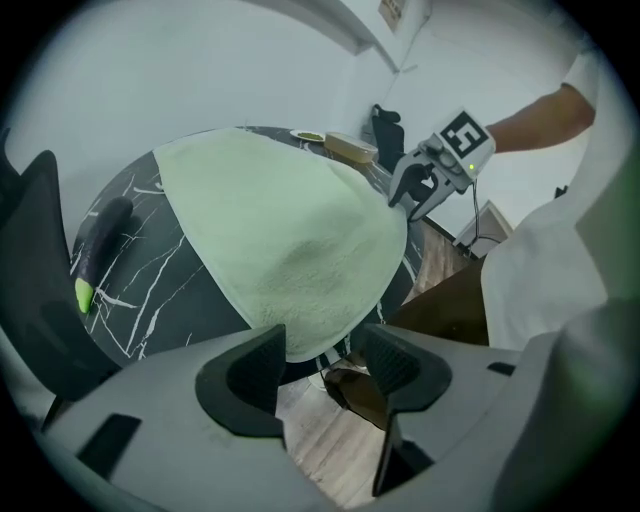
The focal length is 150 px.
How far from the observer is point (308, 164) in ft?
0.94

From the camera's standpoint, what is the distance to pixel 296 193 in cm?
21.2

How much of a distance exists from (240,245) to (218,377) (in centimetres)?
12.9

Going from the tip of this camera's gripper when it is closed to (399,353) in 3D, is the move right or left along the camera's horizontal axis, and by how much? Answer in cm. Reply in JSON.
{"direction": "right", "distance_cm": 2.6}

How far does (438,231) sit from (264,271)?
7.723ft

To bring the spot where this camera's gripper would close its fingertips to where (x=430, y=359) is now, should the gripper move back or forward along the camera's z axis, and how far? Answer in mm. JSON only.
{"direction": "back", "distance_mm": 68}

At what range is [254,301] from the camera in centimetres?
11.6

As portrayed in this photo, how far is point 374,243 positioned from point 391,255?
47mm

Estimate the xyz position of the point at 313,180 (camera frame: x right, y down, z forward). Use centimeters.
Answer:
(-1.5, -13.0, 24.8)

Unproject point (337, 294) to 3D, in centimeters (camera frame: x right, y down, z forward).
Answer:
(1.3, 3.3, 12.1)

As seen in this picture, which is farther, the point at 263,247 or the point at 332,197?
the point at 332,197

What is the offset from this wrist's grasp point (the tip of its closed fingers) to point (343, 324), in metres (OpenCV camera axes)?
(0.009, 0.003, 0.004)

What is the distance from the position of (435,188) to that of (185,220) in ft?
1.19

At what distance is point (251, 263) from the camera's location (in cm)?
13.0

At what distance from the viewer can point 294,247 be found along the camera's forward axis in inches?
5.14

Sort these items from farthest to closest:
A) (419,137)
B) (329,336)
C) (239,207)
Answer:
1. (419,137)
2. (239,207)
3. (329,336)

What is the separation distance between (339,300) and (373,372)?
0.06 metres

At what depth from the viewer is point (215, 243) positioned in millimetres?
138

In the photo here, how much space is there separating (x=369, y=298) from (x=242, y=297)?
114 millimetres

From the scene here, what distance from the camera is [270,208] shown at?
14.9 cm

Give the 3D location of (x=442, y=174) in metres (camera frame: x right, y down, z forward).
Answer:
(0.192, -0.128, 0.186)

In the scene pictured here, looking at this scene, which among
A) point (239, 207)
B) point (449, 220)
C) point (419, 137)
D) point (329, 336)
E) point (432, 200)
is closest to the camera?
point (329, 336)

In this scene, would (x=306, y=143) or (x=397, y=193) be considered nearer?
(x=397, y=193)

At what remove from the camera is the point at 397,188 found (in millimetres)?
241

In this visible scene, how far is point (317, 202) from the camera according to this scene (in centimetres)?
20.8

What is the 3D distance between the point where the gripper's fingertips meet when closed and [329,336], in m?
0.01

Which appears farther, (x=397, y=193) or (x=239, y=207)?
(x=397, y=193)
